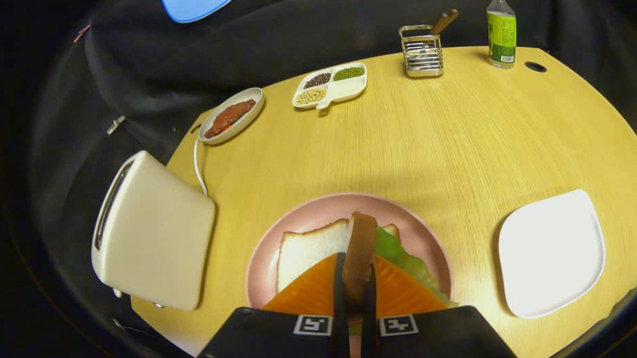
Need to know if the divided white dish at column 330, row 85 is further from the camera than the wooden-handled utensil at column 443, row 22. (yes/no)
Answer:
Yes
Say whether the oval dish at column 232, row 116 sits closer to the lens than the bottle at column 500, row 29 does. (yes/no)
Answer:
No
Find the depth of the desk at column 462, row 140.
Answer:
I'd estimate 243 millimetres.
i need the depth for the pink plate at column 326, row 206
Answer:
I'd say 240 millimetres.
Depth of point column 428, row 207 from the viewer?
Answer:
The camera is 214 millimetres from point column 428, row 207.
